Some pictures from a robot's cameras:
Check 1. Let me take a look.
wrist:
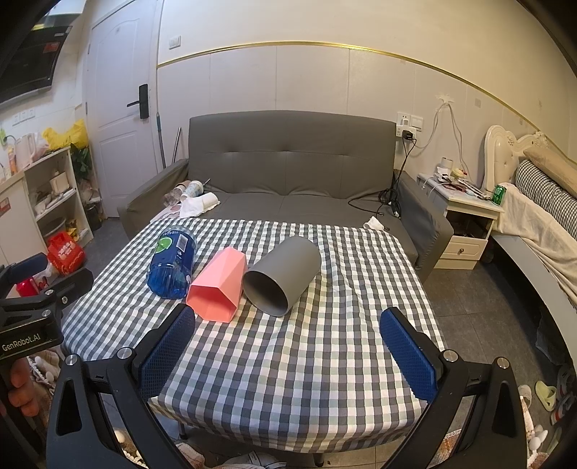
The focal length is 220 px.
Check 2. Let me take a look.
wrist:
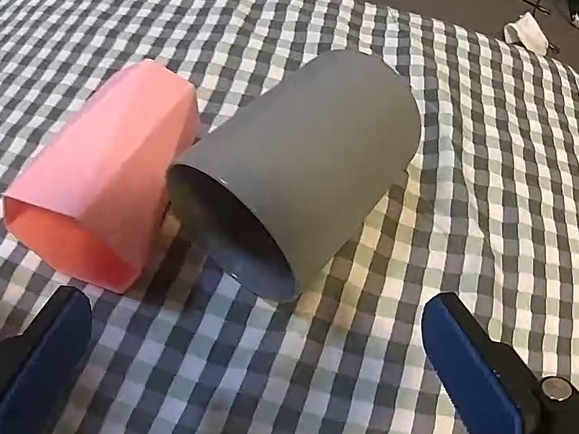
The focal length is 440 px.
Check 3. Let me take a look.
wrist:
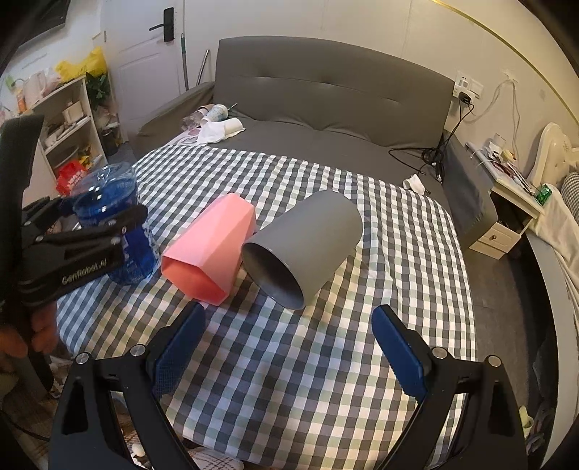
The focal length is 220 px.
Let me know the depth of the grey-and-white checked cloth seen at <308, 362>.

0.166 metres

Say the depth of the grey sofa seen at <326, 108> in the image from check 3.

0.870 metres

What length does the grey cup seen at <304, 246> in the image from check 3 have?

0.116 metres

